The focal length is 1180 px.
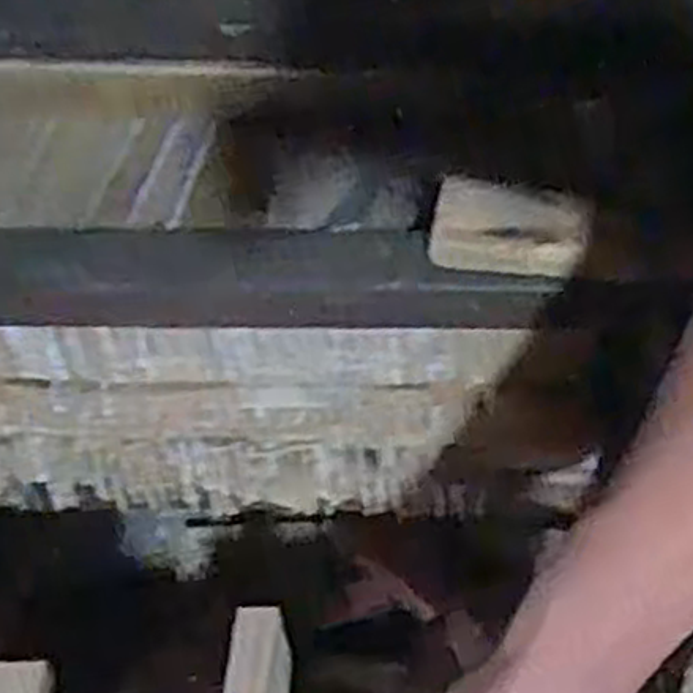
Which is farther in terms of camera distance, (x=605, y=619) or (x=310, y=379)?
(x=310, y=379)

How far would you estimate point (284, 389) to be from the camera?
0.84 metres

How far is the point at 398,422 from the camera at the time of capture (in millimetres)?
846

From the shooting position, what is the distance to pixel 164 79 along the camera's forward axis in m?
1.06

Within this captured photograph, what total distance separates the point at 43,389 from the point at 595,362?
0.39m

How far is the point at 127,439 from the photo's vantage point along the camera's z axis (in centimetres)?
88.0

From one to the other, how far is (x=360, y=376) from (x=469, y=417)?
82mm

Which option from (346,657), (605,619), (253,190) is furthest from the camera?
(346,657)

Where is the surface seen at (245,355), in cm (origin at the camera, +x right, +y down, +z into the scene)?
(-6.6, 0.7, 82.8)

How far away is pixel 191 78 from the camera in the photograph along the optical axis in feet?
3.42

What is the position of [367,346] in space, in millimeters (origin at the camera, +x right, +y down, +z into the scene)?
(16, 0, 820)

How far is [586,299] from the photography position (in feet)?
2.54

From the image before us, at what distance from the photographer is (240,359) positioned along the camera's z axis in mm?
830

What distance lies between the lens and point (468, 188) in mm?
773

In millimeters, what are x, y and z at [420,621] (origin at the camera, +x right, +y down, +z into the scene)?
(85, 307, 1320)

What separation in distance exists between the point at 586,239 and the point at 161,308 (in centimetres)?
28.0

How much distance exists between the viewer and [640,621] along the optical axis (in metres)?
0.44

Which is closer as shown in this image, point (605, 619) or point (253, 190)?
point (605, 619)

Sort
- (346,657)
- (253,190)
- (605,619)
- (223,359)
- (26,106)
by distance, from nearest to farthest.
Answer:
1. (605,619)
2. (223,359)
3. (253,190)
4. (26,106)
5. (346,657)

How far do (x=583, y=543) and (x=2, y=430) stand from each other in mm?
556

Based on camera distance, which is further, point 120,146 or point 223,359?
point 120,146

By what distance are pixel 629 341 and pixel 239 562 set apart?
66.3 centimetres

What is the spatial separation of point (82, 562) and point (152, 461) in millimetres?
460
